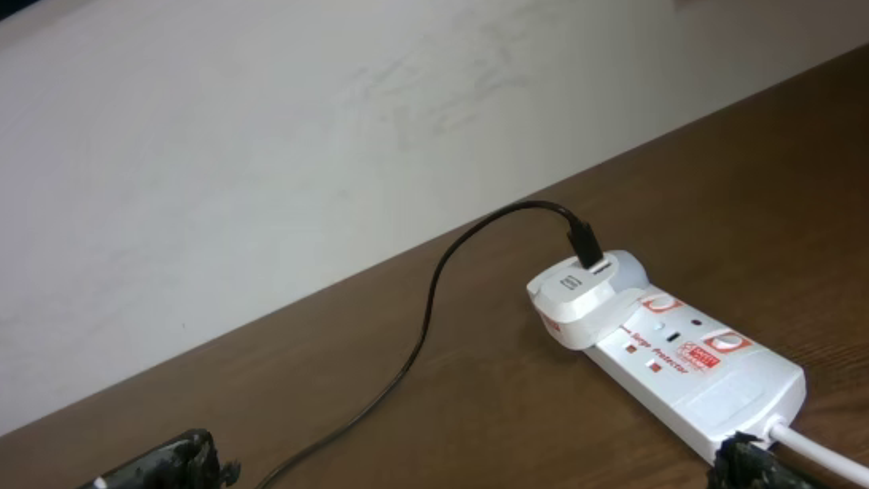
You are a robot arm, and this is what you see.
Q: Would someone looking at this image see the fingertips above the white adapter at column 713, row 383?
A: no
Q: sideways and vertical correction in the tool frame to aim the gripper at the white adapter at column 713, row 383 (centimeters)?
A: 12.5 centimeters right, 9.1 centimeters down
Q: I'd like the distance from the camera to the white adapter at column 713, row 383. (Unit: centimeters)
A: 26.5 centimeters
